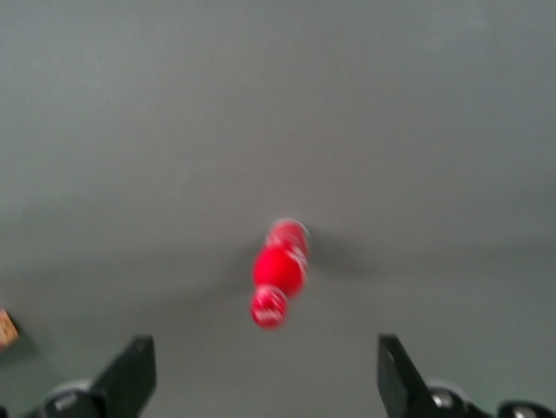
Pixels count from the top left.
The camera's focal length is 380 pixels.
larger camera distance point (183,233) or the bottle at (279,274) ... point (183,233)
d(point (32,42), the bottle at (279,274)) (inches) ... 16.7
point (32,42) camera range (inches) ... 18.5
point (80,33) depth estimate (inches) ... 18.2
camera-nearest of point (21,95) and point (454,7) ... point (454,7)
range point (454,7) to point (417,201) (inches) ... 8.8
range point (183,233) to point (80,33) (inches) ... 10.8
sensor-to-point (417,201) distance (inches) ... 18.6
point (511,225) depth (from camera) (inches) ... 18.4
